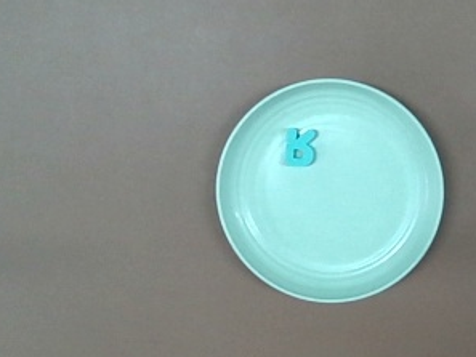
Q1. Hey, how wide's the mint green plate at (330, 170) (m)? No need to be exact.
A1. 0.20

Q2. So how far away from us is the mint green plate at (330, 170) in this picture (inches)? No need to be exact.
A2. 22

